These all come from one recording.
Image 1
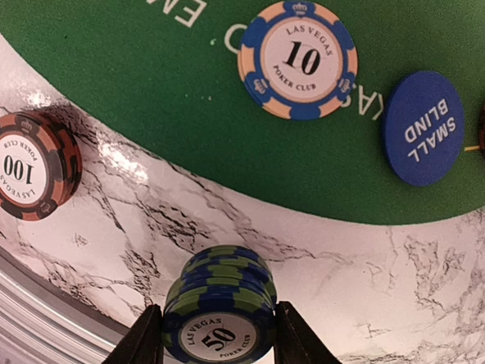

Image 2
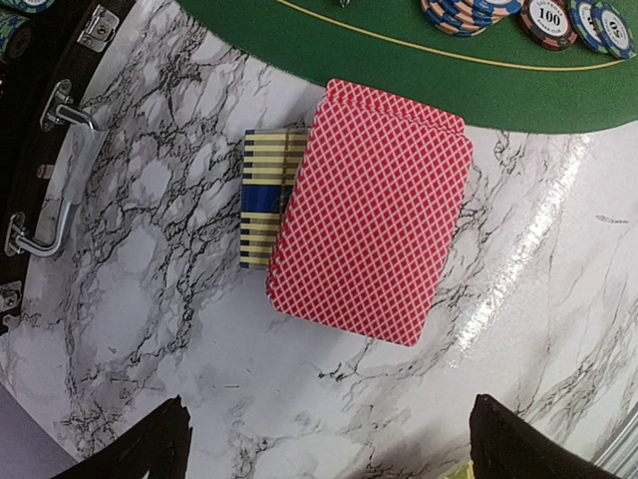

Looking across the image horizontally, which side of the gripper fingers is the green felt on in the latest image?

Right

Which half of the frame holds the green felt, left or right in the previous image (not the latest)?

Left

